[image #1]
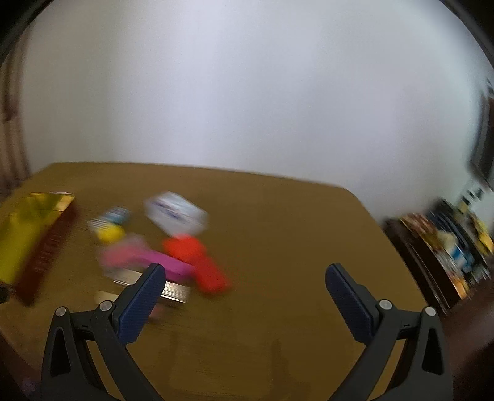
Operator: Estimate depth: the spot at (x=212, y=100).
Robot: Roughly 17.8 in.
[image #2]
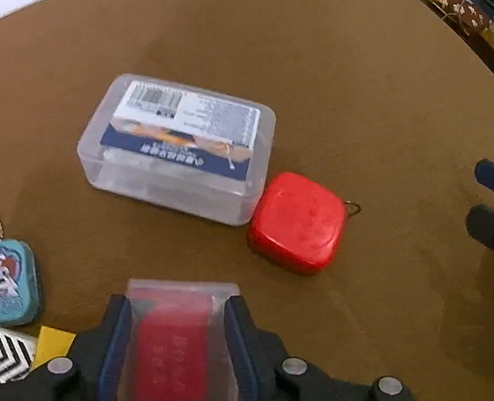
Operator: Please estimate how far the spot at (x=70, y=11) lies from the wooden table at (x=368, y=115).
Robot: About 10.7 in, straight-line.
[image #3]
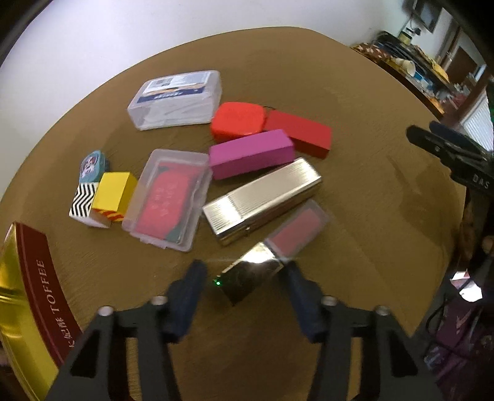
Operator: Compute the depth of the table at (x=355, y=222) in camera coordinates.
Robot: I'd estimate 5.5 in.
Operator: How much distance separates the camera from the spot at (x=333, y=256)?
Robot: Maybe 5.2 in.
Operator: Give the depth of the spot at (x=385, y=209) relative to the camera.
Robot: 5.7 in from the camera.
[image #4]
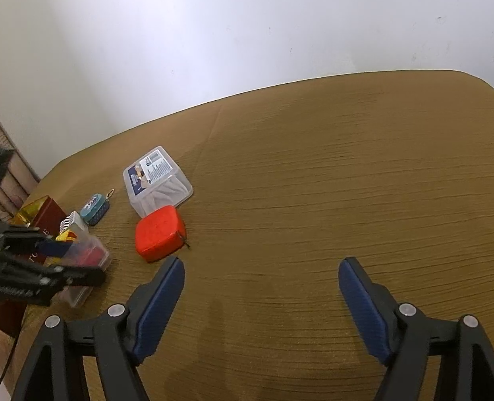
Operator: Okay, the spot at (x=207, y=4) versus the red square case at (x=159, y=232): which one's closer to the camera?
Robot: The red square case at (x=159, y=232), it seems.
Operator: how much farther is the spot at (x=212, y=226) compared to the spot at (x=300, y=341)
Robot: by 3.4 in
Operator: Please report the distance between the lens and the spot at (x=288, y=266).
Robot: Maybe 6.2 in.
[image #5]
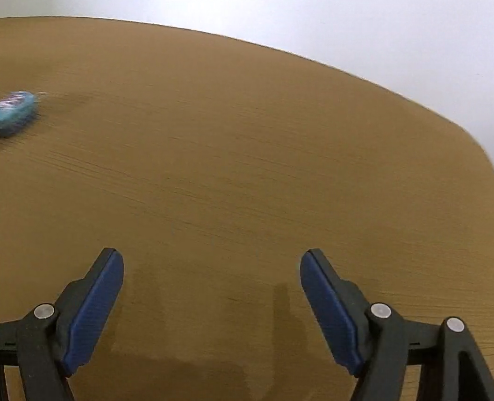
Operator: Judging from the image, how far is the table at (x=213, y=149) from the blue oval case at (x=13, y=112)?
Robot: 6.3 in
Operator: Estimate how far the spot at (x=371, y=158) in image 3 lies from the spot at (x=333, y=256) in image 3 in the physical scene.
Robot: It comes to 4.7 in.
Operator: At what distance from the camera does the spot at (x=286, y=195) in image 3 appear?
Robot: Close to 4.9 in.
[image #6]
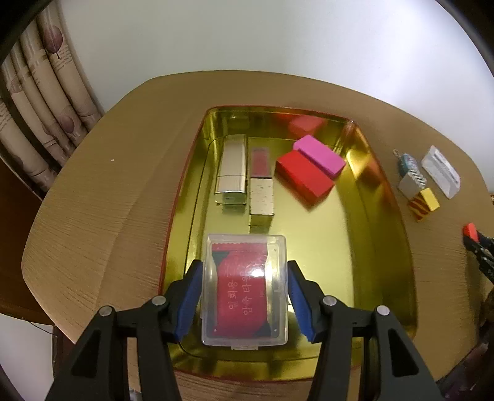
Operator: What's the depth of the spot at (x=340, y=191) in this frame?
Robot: It's about 7.7 in away.
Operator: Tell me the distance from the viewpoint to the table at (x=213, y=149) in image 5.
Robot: Roughly 8.2 in from the viewpoint.
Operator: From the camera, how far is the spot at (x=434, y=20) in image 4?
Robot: It's about 9.0 in away.
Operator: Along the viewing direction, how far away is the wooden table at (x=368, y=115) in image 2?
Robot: Its depth is about 9.3 in.
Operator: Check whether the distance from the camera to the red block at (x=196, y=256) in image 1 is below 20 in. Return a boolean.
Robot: true
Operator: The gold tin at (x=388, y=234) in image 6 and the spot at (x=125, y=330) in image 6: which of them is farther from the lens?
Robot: It's the gold tin at (x=388, y=234) in image 6.
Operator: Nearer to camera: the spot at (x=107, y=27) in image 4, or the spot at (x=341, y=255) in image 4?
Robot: The spot at (x=341, y=255) in image 4 is nearer the lens.
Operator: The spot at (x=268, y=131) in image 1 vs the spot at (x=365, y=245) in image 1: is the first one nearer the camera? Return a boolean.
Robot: false
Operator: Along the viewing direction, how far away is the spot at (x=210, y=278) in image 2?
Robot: Roughly 6.3 in.
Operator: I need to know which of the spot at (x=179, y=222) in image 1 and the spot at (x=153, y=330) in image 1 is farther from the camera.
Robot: The spot at (x=179, y=222) in image 1 is further away.
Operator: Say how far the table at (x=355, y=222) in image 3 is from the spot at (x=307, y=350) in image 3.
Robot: Best guess: 4.3 in.
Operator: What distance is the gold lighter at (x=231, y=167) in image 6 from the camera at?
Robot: I'd say 7.3 in.
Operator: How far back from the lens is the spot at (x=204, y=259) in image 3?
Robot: The spot at (x=204, y=259) in image 3 sits about 5.2 in away.
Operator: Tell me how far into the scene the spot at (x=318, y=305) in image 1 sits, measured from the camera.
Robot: 9.4 in.
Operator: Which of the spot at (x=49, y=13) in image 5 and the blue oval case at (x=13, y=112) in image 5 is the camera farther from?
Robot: Looks like the spot at (x=49, y=13) in image 5.
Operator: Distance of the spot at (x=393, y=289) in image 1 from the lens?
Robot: About 10.6 in from the camera.
